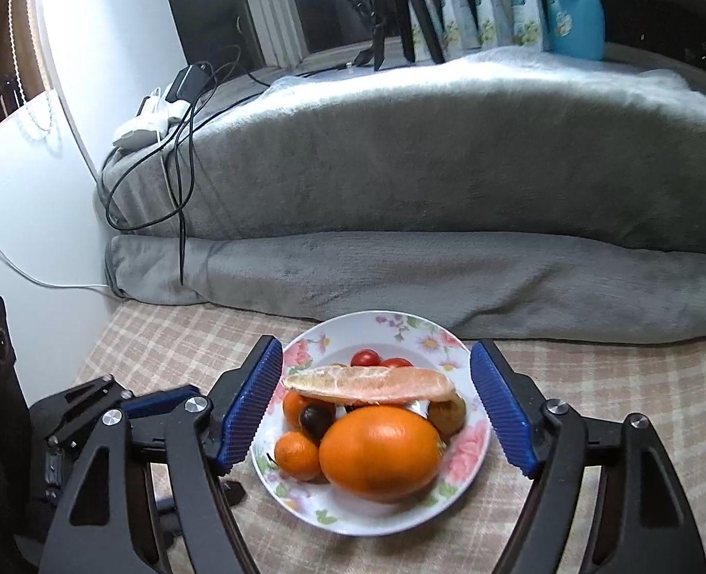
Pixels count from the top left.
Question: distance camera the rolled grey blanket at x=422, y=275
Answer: From where the picture was taken, the rolled grey blanket at x=422, y=275 is about 25.8 centimeters away.

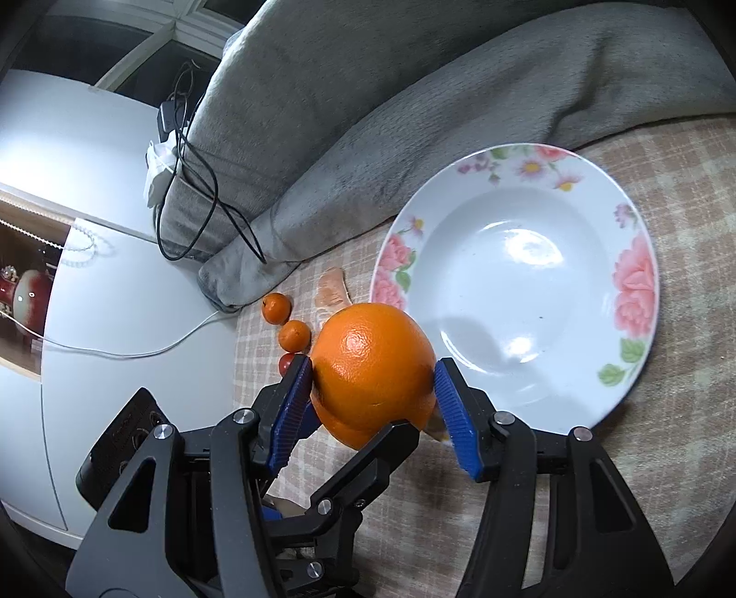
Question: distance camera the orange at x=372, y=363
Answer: From where the picture was taken, the orange at x=372, y=363 is about 11.2 centimeters away.

